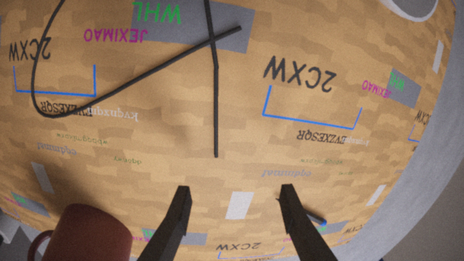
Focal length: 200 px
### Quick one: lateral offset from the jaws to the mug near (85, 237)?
13.2 centimetres left.

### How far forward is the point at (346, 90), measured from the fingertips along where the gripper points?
4.9 centimetres.

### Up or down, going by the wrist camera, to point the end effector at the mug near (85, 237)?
Down.

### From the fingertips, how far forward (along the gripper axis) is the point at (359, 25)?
4.8 centimetres.

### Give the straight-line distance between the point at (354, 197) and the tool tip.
18.4 centimetres.

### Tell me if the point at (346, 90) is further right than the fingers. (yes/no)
Yes.

